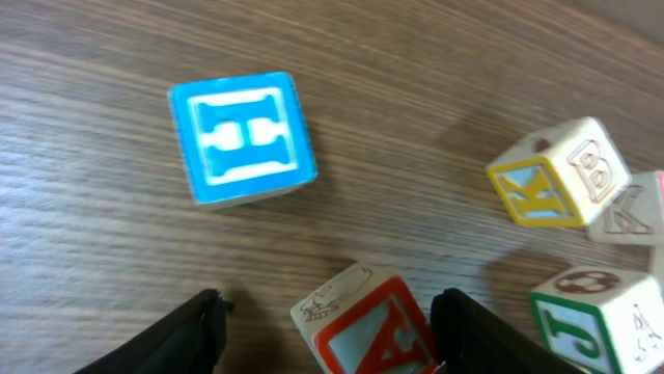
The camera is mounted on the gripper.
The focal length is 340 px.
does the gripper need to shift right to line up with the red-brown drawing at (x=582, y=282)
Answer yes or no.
Yes.
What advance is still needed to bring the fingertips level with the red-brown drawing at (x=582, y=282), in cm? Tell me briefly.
Close to 3.3 cm.
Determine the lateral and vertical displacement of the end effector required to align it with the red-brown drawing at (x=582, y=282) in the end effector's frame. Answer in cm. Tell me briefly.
It's 10.1 cm right and 2.0 cm down.
